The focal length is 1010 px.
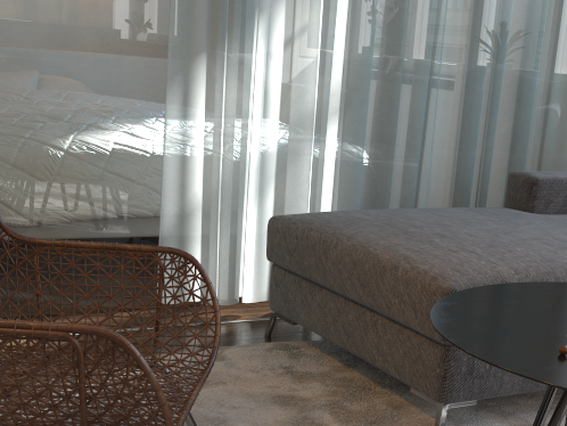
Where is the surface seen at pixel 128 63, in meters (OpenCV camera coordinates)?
(-0.45, -0.43, 3.13)

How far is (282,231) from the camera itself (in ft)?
10.2

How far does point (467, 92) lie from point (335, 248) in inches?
45.5

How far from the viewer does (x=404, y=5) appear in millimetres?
3535

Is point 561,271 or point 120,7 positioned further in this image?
point 120,7

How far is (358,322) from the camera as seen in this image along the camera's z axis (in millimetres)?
2759

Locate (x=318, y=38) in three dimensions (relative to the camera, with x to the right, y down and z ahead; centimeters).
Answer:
(12, -56, 340)

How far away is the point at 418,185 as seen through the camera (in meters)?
3.70

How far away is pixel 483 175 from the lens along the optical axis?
3827 millimetres

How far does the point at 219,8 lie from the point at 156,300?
119cm

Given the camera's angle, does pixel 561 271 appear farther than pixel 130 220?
No

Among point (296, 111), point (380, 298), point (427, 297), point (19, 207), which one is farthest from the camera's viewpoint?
point (296, 111)

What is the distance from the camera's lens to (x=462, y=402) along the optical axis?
249 cm

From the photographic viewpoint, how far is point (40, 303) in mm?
2400

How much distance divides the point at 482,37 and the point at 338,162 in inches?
28.5

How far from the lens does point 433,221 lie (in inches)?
121

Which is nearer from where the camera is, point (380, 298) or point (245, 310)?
point (380, 298)

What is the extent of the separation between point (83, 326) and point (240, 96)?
5.62 feet

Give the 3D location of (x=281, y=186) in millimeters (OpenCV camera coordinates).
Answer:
(-4, -87, 3435)

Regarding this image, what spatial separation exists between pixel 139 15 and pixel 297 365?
1.12 meters

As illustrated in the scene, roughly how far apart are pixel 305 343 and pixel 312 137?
71cm

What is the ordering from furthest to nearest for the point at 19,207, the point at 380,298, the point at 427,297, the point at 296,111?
the point at 296,111
the point at 19,207
the point at 380,298
the point at 427,297

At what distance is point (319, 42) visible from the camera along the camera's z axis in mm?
3409
